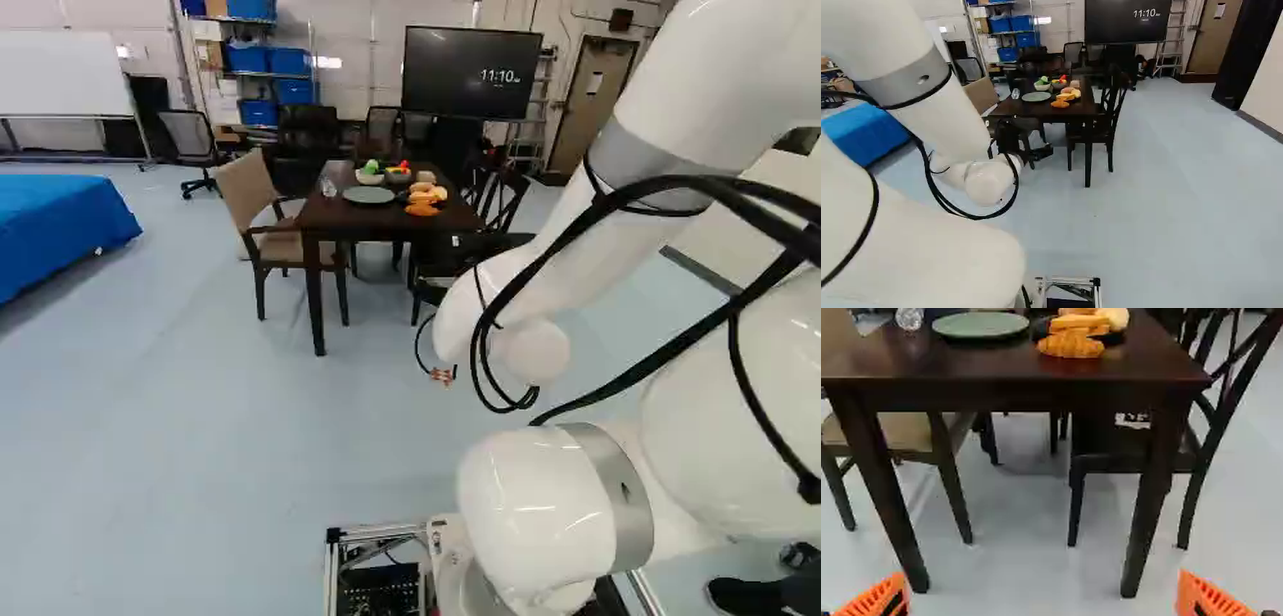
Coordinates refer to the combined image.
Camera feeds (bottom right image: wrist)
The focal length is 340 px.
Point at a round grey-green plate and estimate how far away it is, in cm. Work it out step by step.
Position in the image: (981, 325)
Endpoints: (933, 325), (1028, 325)
Apparent size = 1028 - 933 = 95 px
True size: about 24.1 cm
Depth = focal length * true size / apparent size = 340 * 24.1 / 95 = 86.3 cm
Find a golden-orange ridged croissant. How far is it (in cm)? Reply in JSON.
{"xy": [1068, 347], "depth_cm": 70.2}
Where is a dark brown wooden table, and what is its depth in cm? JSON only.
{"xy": [987, 365], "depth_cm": 67.9}
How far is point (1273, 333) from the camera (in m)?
0.78
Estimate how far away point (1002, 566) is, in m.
1.17
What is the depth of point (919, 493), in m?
1.47
